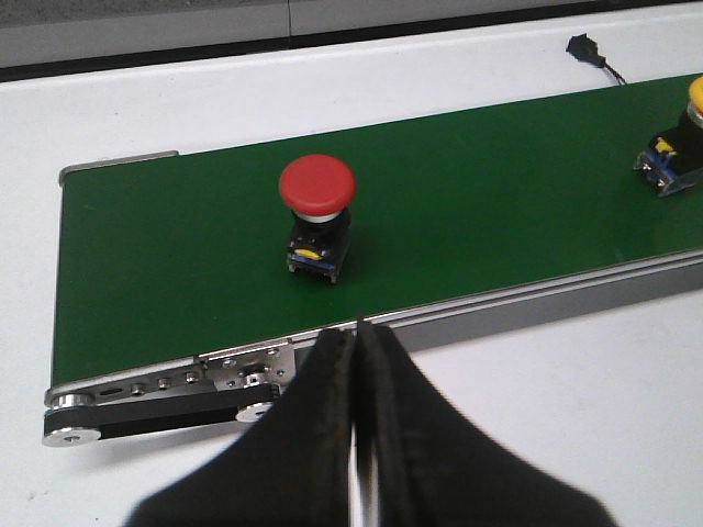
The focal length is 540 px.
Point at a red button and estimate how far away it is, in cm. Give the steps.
Position in the image: (319, 186)
Endpoints: (279, 184), (355, 184)
Size in pixels = 355 - 279 = 76 px
Real size ~ 3.7 cm
Depth = focal length * real size / size in pixels = 540 * 3.7 / 76 = 26.3 cm
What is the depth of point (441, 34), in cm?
56.2
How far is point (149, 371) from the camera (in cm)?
29.0
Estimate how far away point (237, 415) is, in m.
0.311
